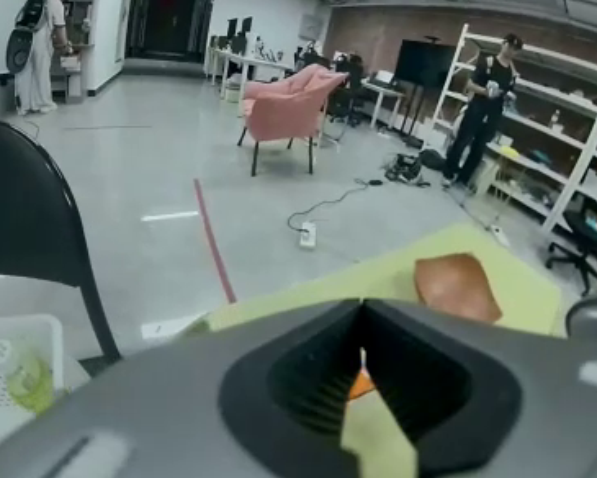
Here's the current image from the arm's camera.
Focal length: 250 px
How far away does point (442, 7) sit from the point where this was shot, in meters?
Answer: 2.45
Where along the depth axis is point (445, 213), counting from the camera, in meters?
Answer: 1.83
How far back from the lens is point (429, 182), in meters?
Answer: 2.30
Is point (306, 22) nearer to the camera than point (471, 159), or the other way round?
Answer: point (471, 159)
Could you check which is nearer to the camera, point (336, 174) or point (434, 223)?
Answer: point (434, 223)
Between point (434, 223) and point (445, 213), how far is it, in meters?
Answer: 0.28
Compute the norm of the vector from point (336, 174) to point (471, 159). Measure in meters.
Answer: 1.52
